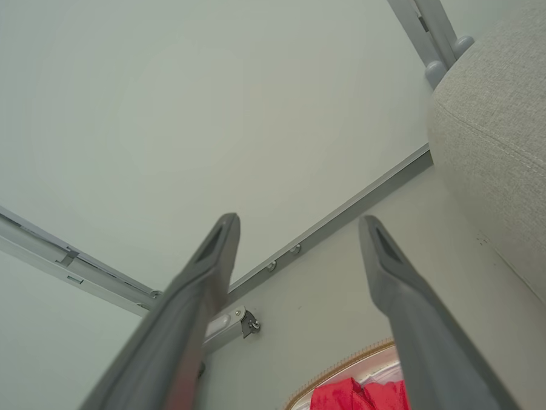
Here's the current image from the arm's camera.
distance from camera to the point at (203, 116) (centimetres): 67
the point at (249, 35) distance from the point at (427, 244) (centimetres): 56
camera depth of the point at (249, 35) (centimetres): 60
